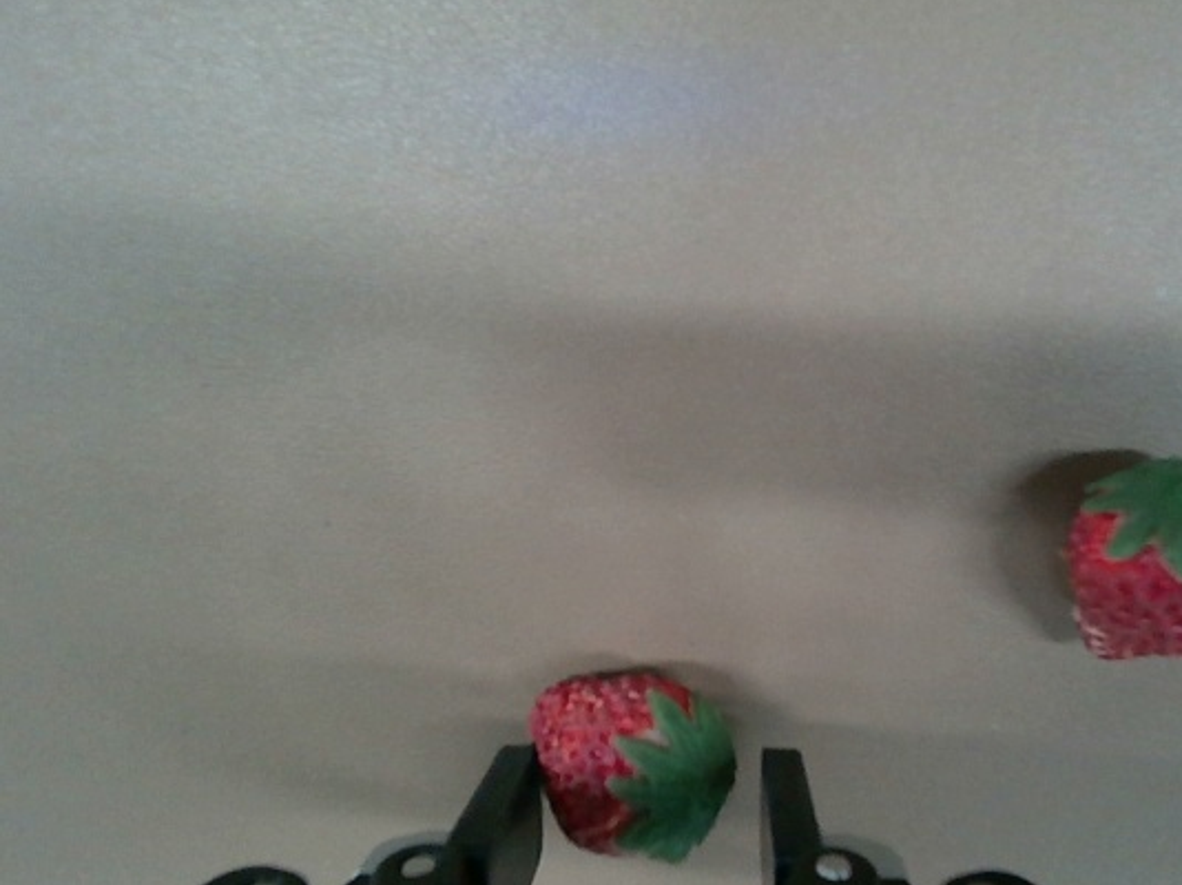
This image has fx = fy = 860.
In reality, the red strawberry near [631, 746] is 1.3 inches wide.
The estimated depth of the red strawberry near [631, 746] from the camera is 5.7 inches.
